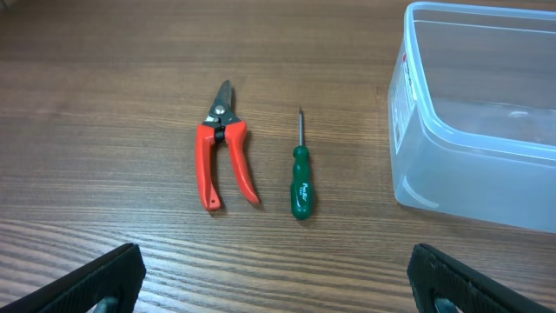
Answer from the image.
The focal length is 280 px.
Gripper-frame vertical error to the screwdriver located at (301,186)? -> Down: 5.2cm.
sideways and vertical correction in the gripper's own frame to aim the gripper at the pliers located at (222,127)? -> Left: 5.6cm; down: 2.6cm.
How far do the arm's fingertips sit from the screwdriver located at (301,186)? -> About 14.0cm.
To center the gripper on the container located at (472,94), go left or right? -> Right.
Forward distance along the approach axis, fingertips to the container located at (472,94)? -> About 24.8cm.
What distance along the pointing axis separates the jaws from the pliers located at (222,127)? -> About 19.9cm.
